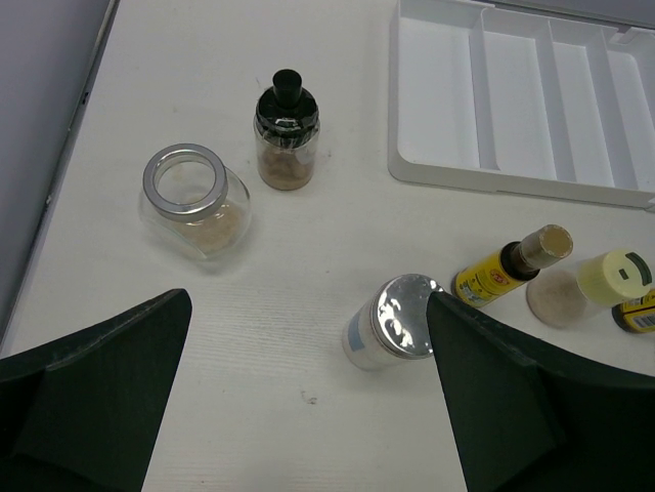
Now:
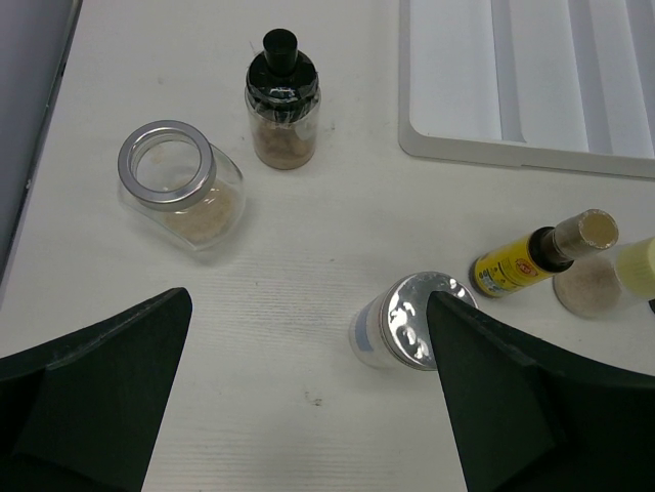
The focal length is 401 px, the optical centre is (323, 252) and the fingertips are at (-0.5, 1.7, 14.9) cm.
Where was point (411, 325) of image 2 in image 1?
[397, 318]
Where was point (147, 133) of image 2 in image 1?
[171, 153]
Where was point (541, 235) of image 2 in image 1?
[511, 248]
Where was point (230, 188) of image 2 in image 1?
[237, 205]
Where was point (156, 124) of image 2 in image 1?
[178, 146]
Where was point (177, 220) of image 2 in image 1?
[190, 232]
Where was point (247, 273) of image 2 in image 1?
[250, 282]
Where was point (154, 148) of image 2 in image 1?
[174, 166]
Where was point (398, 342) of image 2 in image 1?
[387, 334]
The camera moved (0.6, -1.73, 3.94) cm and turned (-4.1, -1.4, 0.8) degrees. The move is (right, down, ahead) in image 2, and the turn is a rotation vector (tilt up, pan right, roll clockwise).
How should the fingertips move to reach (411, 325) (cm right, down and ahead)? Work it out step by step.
Same point in image 1: (397, 318)
Lens distortion: small
With the camera's turn undone = (397, 318) rotated by (4.1, 1.4, -0.8) degrees = (407, 288)
Parallax in y = 288 - 325 = -37 px
Pixels from centre = 288 - 252 = 36 px
Depth = (focal length * move down - pixels from centre * move ahead) / parallax = (401 * (-1.73) - 36 * 3.94) / (-37) = (-693.73 - 141.84) / (-37) = -835.57 / (-37) = 22.6 cm
Right of the camera = (x - centre x) * depth / focal length = (411 - 323) * 22.6 / 401 = 5.0 cm
Down from the camera = (y - centre y) * depth / focal length = (325 - 252) * 22.6 / 401 = 4.1 cm
Offset = (right, down, depth) - fingertips = (5.0, 4.1, 22.6) - (-0.5, 1.7, 14.9) = (5.5, 2.4, 7.7) cm
Would the fingertips close on that exact spot? no
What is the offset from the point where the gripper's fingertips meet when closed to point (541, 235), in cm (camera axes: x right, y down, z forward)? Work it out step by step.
Same point in image 1: (511, 248)
Lens distortion: small
With the camera's turn undone = (511, 248) rotated by (4.1, 1.4, -0.8) degrees = (524, 216)
Parallax in y = 216 - 235 = -19 px
Pixels from centre = 216 - 252 = -36 px
Depth = (focal length * move down - pixels from centre * move ahead) / parallax = (401 * (-1.73) - (-36) * 3.94) / (-19) = (-693.73 - (-141.84)) / (-19) = -551.89 / (-19) = 29.0 cm
Right of the camera ~ 15.9 cm
Down from the camera ~ -1.3 cm
Offset = (right, down, depth) - fingertips = (15.9, -1.3, 29.0) - (-0.5, 1.7, 14.9) = (16.4, -3.0, 14.1) cm
Would the fingertips close on that exact spot? no
